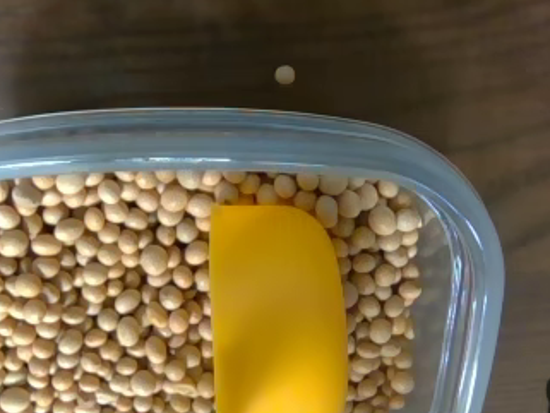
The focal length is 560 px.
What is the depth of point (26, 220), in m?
0.14
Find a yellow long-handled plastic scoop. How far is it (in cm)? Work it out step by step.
Location: (278, 323)
Opposite edges: (214, 383), (346, 378)
Span in the image = sqrt((346 - 214)**2 + (383 - 378)**2) = 132 px
Actual span ~ 3.3 cm
Depth = focal length * actual span / span in the image = 560 * 3.3 / 132 = 14.0 cm
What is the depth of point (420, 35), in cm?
17.5
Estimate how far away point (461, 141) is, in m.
0.19
